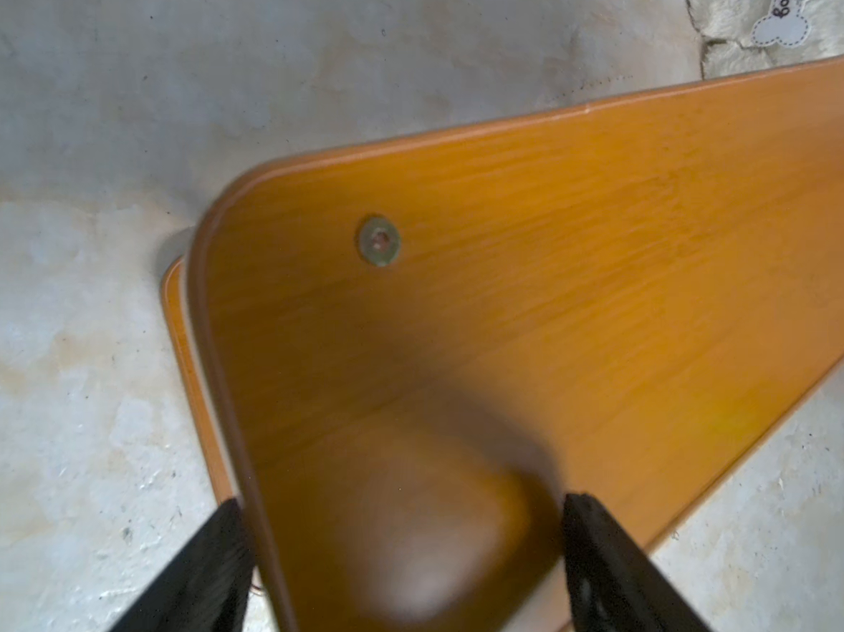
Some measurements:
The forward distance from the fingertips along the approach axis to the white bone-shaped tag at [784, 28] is 320 mm.
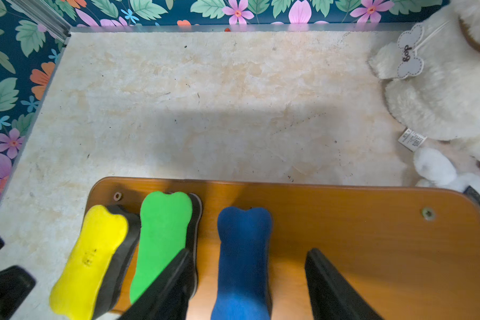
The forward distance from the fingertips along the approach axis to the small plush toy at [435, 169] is 129 mm.
